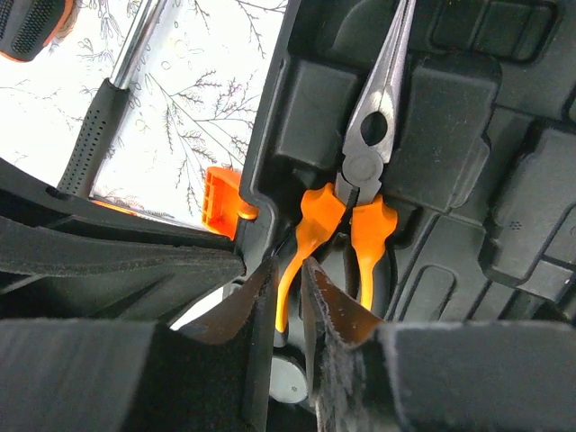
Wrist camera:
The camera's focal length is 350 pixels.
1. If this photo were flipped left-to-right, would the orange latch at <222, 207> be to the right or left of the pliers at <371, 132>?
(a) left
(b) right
(b) right
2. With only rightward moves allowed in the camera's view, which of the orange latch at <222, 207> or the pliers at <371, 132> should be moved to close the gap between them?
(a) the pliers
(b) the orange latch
(b) the orange latch
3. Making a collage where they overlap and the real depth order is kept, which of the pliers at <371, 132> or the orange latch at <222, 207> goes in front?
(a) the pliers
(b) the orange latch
(a) the pliers
